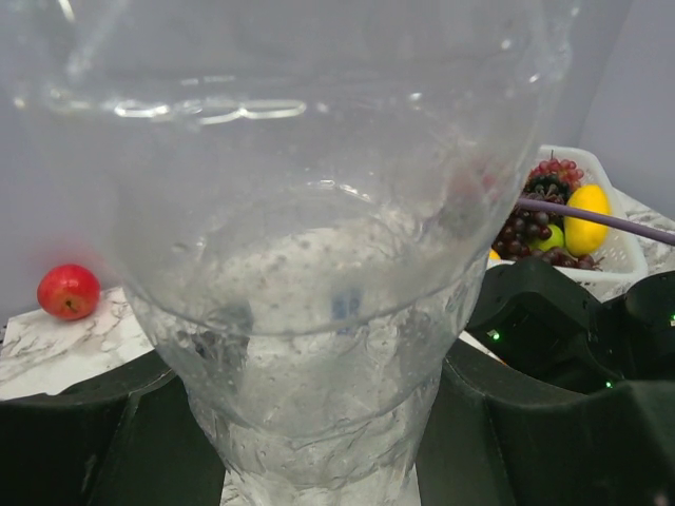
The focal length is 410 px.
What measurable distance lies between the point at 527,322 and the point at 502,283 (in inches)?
1.18

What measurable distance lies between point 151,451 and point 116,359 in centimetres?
57.2

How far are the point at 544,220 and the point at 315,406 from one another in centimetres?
61.4

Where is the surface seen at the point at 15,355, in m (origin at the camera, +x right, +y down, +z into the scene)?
(-0.458, 0.138, 0.575)

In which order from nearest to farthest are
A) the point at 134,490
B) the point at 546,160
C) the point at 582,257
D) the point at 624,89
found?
1. the point at 134,490
2. the point at 582,257
3. the point at 546,160
4. the point at 624,89

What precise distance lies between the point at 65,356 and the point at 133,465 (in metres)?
0.621

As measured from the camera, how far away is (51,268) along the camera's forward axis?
617mm

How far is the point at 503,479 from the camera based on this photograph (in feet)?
0.199

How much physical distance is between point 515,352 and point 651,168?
2.471 feet

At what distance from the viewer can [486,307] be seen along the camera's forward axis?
0.281 m

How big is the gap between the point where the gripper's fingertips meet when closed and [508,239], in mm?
520

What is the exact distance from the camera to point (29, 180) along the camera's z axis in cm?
53.0

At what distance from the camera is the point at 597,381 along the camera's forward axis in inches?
10.36

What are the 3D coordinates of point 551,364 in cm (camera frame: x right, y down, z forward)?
(14.4, 7.2, 28.0)

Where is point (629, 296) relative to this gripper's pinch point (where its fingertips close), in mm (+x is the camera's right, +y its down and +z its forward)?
(202, 8, 128)

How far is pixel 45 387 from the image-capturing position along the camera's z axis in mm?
535

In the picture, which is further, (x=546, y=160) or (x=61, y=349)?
(x=546, y=160)

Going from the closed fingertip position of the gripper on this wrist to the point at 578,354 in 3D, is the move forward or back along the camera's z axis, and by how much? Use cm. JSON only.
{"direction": "forward", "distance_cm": 11.5}

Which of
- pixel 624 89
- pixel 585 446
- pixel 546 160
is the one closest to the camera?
pixel 585 446

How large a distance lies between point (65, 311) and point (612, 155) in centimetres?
105.7

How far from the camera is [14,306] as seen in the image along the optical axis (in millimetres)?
631

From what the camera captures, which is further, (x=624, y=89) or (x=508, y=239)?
(x=624, y=89)

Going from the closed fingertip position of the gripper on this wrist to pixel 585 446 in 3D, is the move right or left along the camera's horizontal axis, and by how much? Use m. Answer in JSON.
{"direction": "right", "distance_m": 0.031}

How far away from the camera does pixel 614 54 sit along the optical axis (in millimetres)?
800

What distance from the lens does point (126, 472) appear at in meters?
0.066

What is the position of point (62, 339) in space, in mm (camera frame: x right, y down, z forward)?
(-403, 119, 593)

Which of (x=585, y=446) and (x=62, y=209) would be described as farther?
(x=62, y=209)
